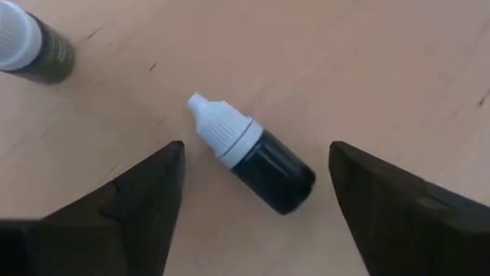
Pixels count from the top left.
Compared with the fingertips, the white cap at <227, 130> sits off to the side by 0.01 meters left.
